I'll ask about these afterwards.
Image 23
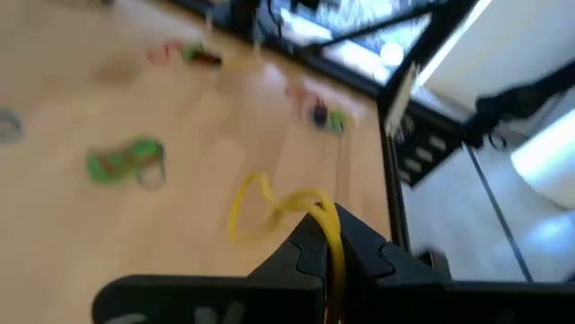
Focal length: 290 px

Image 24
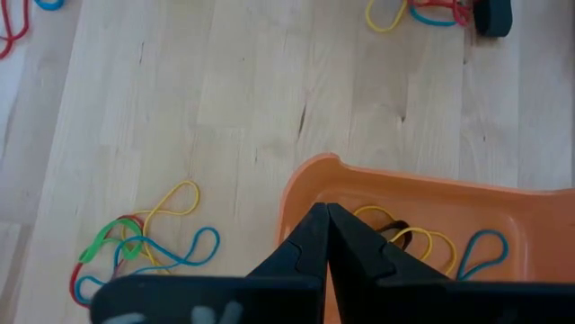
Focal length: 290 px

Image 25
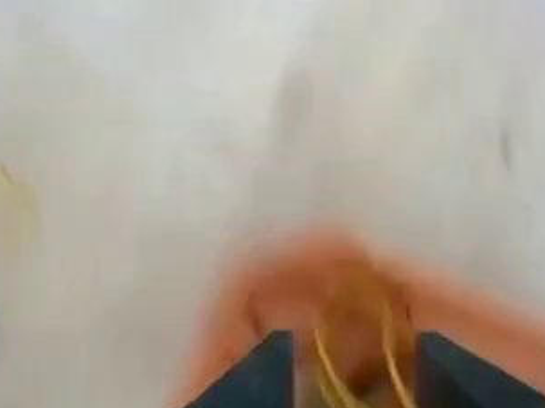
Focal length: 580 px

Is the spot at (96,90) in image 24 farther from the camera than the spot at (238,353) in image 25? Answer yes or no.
Yes

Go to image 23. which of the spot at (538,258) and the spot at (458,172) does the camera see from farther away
spot at (458,172)

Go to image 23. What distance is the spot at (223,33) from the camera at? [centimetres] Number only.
60.6

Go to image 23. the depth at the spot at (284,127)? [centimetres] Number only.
48.4

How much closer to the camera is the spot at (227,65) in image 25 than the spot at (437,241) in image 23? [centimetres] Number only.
149.8

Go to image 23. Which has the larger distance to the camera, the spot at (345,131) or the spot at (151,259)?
spot at (345,131)

